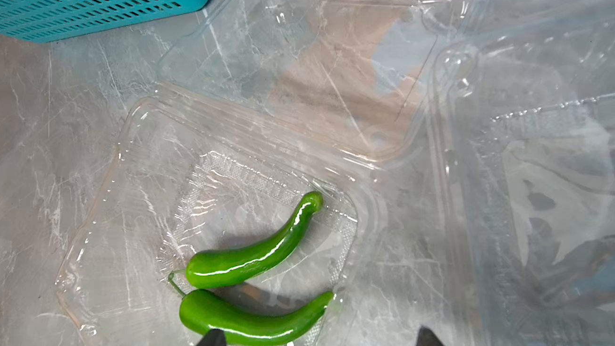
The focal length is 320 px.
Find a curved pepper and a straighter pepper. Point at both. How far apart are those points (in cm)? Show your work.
Curved pepper: pixel (252, 254), depth ≈ 19.3 cm
Straighter pepper: pixel (252, 324), depth ≈ 18.6 cm
Gap across the image ≈ 3.7 cm
Depth gap = 19.3 − 18.6 = 0.7 cm
Straight-line distance = √(gap across the image² + depth gap²) = √(3.7² + 0.7²) = 3.8 cm
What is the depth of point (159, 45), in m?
0.299
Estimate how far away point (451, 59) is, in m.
0.185
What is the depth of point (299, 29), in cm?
23.5
